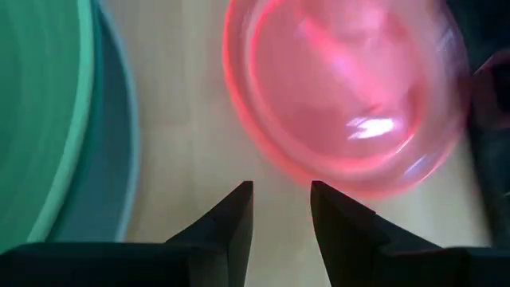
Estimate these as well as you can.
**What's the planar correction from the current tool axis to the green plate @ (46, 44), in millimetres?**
The gripper should go 106 mm to the left and 59 mm up.

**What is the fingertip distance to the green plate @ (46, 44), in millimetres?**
Distance is 124 mm.

